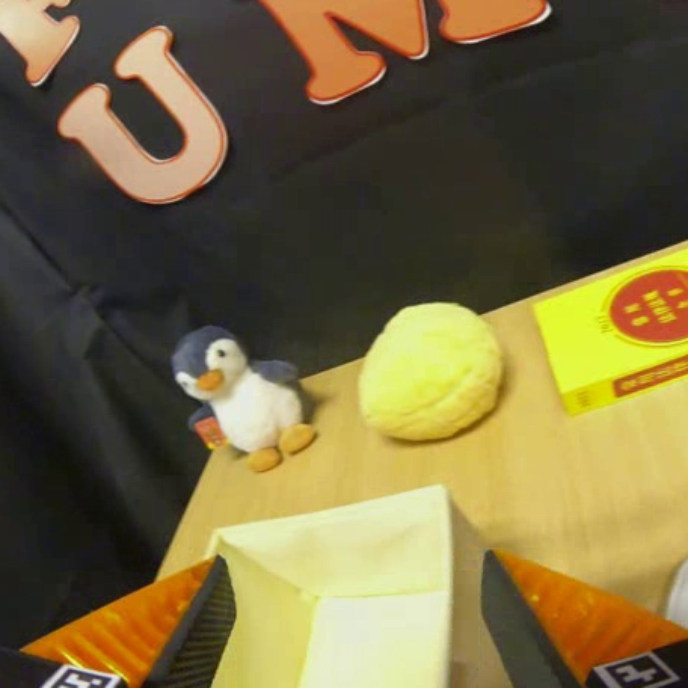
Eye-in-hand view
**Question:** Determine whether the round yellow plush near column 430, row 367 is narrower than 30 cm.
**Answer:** Yes

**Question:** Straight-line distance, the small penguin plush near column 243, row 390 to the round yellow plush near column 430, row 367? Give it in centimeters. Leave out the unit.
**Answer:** 26.5

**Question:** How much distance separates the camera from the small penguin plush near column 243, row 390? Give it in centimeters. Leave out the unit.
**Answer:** 63.5

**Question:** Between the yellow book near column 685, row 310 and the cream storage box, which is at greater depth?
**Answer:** yellow book

